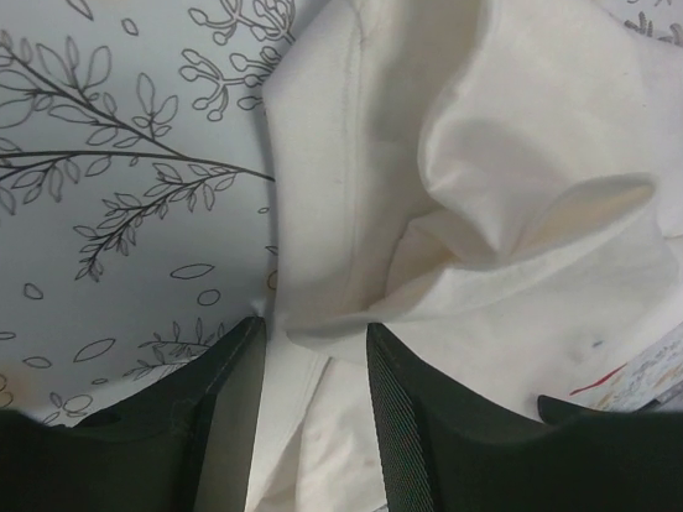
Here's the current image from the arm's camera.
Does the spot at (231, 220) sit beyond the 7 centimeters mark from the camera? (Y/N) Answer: Y
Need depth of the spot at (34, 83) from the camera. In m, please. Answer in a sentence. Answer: Along the camera's viewing axis, the spot at (34, 83) is 0.082 meters out.
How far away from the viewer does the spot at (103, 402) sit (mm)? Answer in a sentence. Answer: Along the camera's viewing axis, the spot at (103, 402) is 131 millimeters out.
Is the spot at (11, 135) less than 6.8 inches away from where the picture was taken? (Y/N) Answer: Y
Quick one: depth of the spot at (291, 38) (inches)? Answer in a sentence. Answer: Measured from the camera, the spot at (291, 38) is 4.2 inches away.
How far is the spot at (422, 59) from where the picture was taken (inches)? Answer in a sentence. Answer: Measured from the camera, the spot at (422, 59) is 4.7 inches away.
